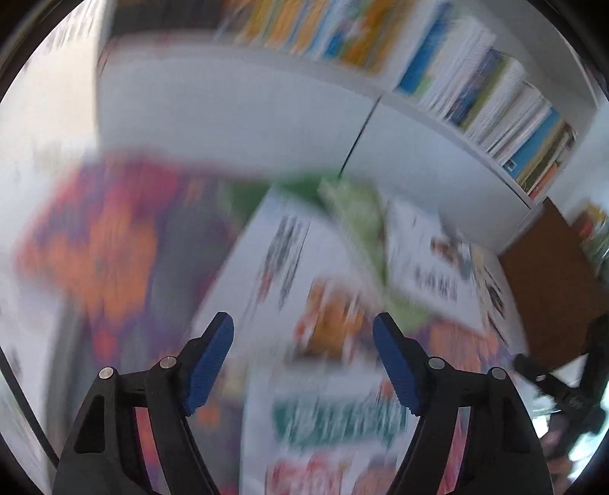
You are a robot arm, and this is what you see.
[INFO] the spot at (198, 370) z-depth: 6.9 cm
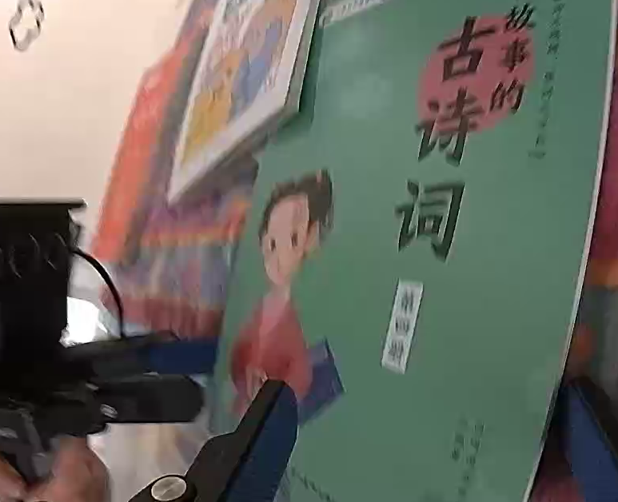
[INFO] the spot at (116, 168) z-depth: 52.2 cm
